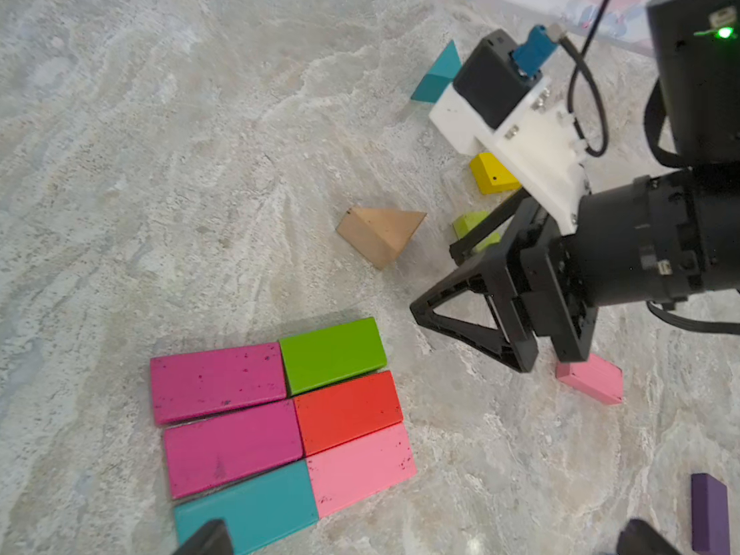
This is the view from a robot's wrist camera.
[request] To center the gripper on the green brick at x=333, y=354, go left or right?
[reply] Left.
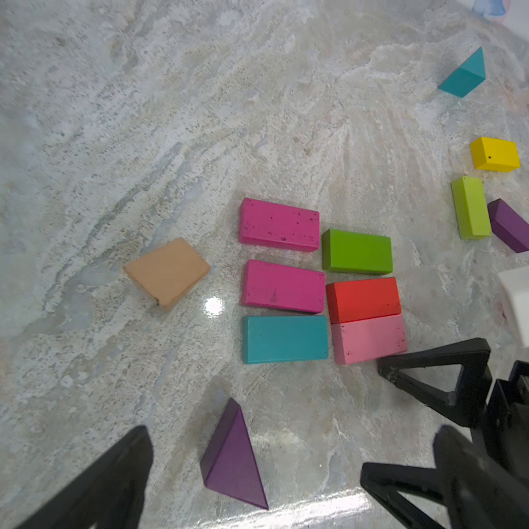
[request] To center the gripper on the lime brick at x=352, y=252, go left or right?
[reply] Right.
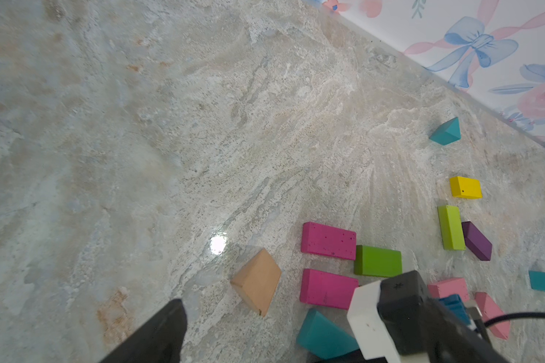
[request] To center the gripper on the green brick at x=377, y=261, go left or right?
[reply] Right.
